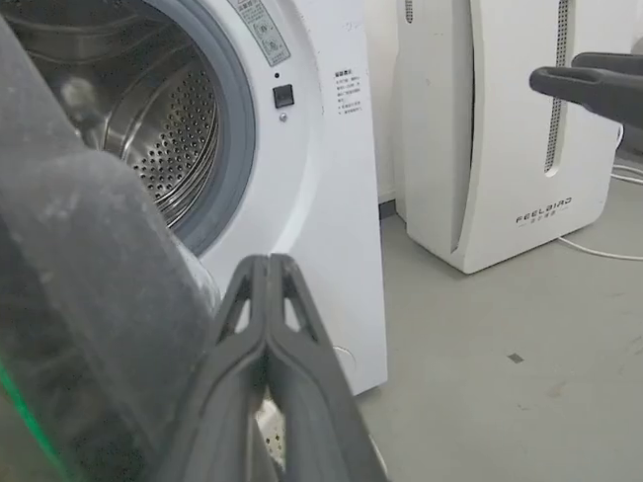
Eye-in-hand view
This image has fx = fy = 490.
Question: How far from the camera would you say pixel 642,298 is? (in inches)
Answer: 35.1 in

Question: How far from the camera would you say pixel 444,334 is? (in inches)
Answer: 34.4 in

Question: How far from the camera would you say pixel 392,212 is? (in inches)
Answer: 50.2 in

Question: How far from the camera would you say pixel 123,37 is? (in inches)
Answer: 28.8 in

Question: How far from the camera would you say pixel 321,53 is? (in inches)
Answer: 19.4 in

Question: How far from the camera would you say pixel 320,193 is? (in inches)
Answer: 22.0 in

